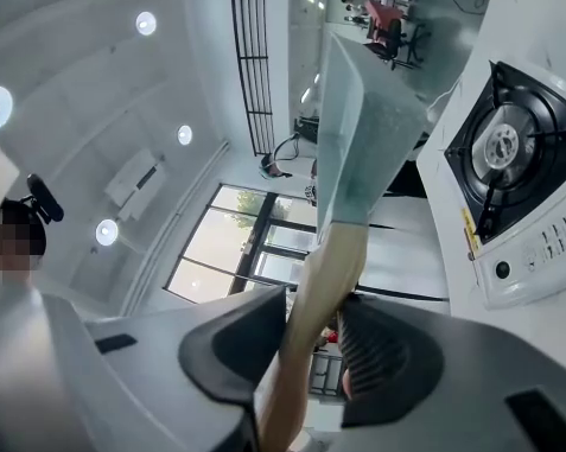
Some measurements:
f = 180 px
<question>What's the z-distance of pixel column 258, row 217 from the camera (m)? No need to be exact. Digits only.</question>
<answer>5.3</answer>
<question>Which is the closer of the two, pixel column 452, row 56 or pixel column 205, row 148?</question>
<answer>pixel column 452, row 56</answer>
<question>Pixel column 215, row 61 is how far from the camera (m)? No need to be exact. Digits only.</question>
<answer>3.4</answer>
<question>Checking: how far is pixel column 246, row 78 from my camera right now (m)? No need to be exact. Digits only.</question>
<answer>3.8</answer>
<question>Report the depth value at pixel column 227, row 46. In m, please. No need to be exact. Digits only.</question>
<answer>3.1</answer>
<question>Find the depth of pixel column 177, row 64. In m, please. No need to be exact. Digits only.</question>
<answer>3.2</answer>
